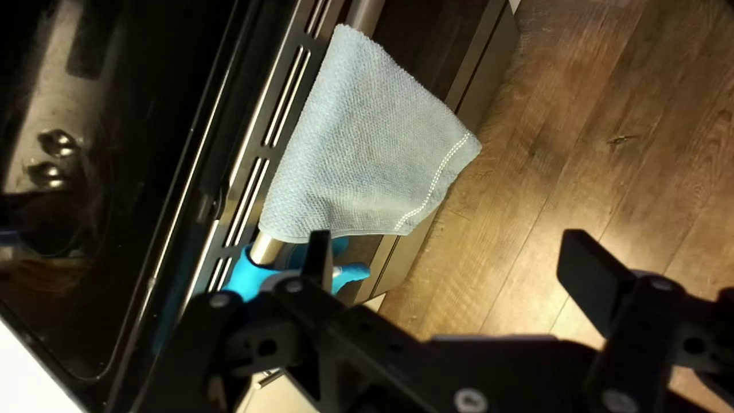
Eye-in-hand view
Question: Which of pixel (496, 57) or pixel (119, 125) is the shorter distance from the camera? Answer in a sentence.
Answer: Pixel (119, 125) is the nearer one.

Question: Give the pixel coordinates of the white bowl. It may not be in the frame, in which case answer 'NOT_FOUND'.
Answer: NOT_FOUND

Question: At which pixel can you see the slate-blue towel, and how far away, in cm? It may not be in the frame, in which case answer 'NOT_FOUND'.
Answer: (373, 137), 44.6cm

